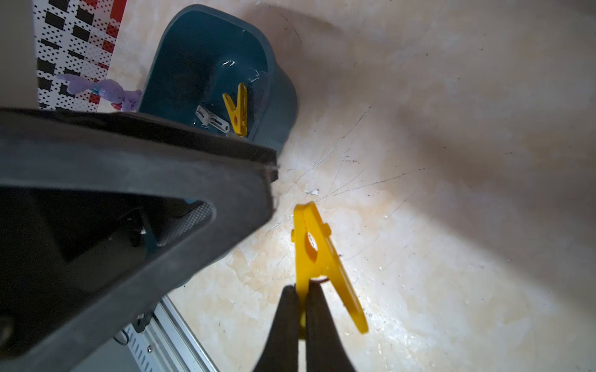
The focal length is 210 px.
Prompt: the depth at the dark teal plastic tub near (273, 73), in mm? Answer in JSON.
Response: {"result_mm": 154}

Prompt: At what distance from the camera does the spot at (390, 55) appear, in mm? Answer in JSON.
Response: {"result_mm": 180}

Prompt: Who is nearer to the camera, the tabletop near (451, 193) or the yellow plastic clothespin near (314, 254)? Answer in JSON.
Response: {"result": "yellow plastic clothespin"}

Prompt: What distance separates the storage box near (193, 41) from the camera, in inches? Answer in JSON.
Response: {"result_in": 9.1}

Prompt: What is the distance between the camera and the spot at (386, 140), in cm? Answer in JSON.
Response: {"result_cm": 18.0}

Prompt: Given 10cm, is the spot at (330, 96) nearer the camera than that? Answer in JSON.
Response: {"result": false}

